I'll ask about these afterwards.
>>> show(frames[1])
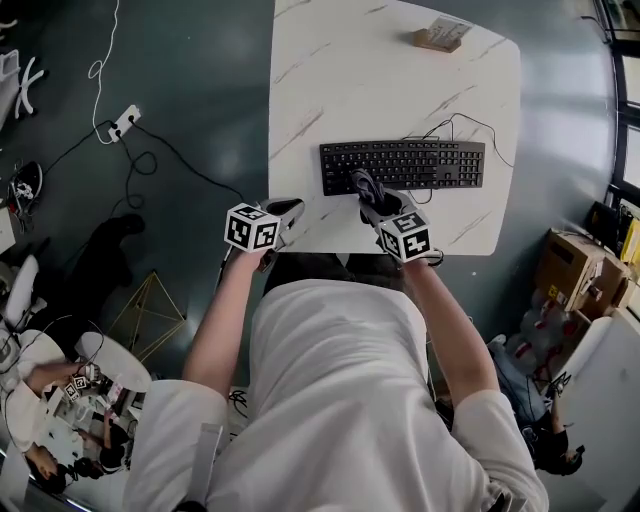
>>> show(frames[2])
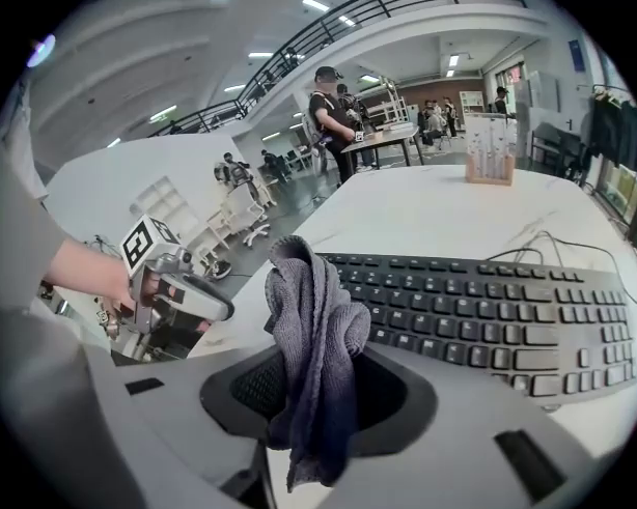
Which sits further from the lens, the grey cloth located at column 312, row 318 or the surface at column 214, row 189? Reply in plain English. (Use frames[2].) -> For the surface at column 214, row 189 versus the grey cloth located at column 312, row 318, the deeper object is the surface at column 214, row 189.
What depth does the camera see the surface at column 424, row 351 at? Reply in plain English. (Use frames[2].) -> The estimated depth of the surface at column 424, row 351 from the camera is 9 cm.
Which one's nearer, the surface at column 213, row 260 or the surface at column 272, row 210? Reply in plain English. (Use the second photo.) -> Of the surface at column 213, row 260 and the surface at column 272, row 210, the one in front from the camera's view is the surface at column 213, row 260.
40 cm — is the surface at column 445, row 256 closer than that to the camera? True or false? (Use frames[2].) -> True
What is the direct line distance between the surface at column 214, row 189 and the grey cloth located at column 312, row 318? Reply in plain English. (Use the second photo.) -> The Euclidean distance from the surface at column 214, row 189 to the grey cloth located at column 312, row 318 measures 351 cm.
